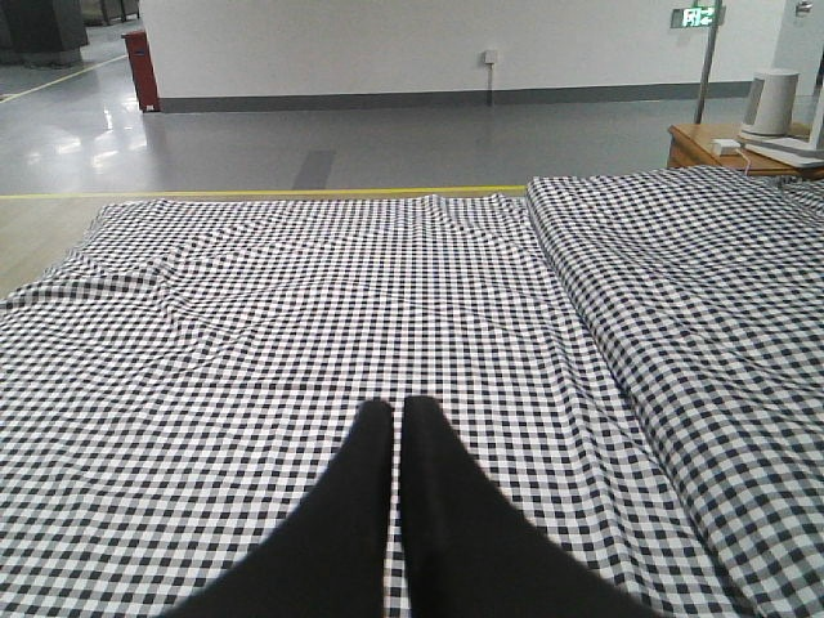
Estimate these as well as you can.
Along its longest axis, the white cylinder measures 0.19 metres.
